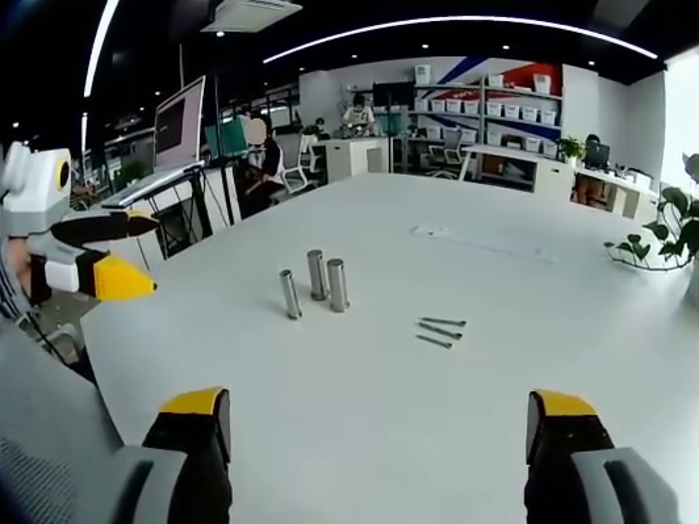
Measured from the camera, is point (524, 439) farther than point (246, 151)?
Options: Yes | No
No
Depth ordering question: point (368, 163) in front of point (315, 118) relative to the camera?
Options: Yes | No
Yes
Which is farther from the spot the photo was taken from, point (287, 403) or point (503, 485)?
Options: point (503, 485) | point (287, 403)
point (287, 403)
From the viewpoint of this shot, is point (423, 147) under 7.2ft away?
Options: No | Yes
No
